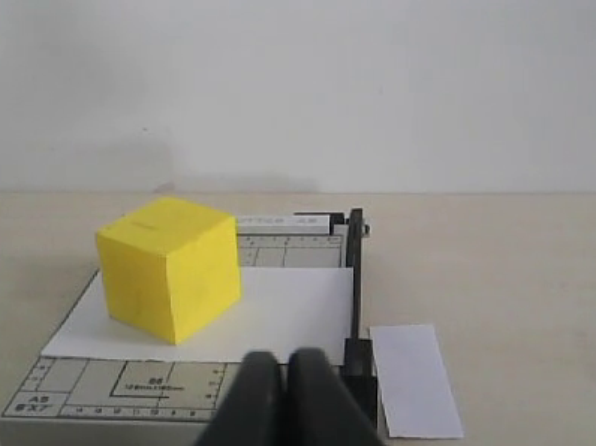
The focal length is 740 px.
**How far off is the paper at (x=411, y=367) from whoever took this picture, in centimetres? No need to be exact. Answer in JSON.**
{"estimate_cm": 46}

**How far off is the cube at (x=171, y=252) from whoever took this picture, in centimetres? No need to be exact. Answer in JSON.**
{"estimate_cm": 41}

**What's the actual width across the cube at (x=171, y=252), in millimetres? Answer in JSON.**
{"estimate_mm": 83}

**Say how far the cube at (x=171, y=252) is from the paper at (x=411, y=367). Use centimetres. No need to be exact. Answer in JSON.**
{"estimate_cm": 17}

